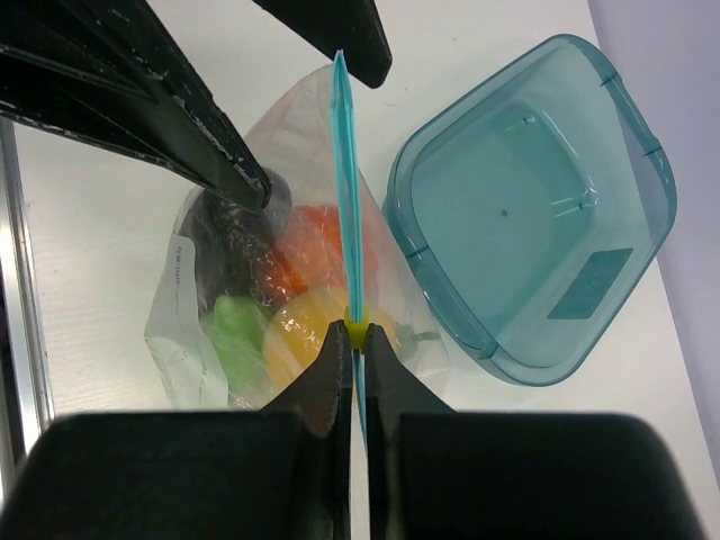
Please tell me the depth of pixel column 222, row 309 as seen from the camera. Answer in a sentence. Seen from the camera, pixel column 222, row 309 lies at a depth of 19.6cm.
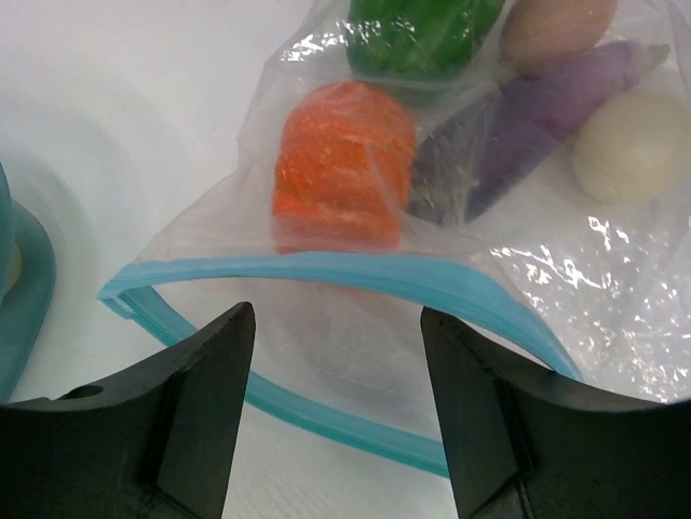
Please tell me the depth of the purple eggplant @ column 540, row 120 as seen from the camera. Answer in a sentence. Seen from the camera, the purple eggplant @ column 540, row 120 lies at a depth of 20.7cm.
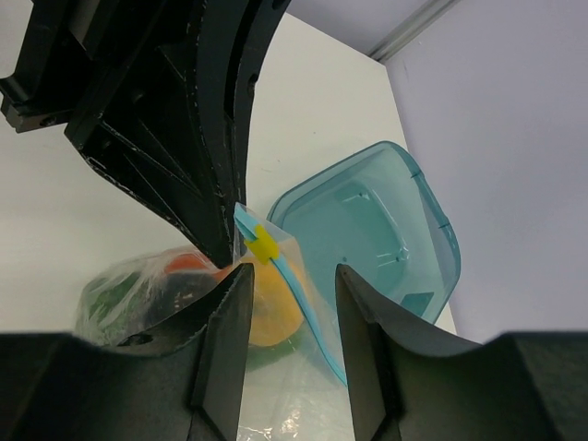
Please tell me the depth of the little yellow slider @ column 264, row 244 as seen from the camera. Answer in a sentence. Seen from the camera, the little yellow slider @ column 264, row 244 lies at a depth of 14.6cm.
